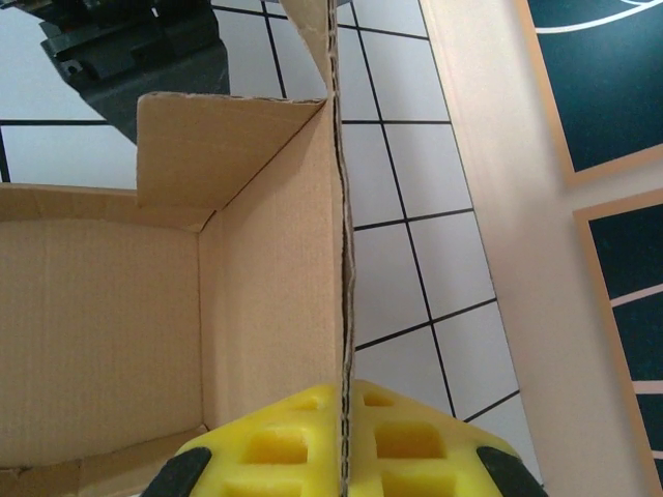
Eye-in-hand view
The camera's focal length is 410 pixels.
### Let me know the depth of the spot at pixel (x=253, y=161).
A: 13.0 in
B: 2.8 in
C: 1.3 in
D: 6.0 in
D

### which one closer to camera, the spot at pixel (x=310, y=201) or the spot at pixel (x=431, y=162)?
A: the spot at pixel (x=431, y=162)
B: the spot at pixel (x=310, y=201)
B

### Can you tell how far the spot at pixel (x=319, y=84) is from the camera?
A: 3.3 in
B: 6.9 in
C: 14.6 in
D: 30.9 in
C

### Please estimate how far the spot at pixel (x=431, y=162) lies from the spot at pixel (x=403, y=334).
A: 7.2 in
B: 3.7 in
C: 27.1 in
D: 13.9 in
A

